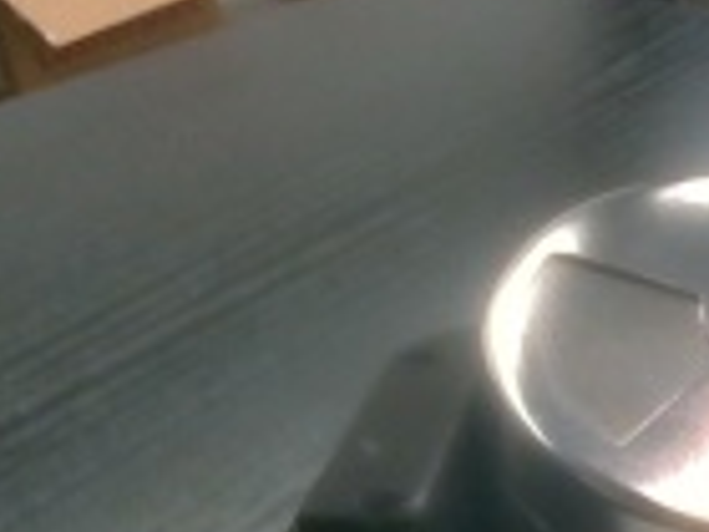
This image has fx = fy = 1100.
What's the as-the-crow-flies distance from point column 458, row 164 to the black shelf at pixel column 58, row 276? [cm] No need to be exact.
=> The distance is about 9 cm.
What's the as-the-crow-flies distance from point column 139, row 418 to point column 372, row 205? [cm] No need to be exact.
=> The distance is about 8 cm.
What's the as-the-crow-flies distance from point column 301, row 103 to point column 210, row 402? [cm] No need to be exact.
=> The distance is about 12 cm.
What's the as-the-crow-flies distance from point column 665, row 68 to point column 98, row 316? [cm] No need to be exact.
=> The distance is about 17 cm.
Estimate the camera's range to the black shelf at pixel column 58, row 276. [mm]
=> 241 mm, roughly.
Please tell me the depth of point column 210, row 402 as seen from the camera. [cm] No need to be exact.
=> 20 cm, roughly.
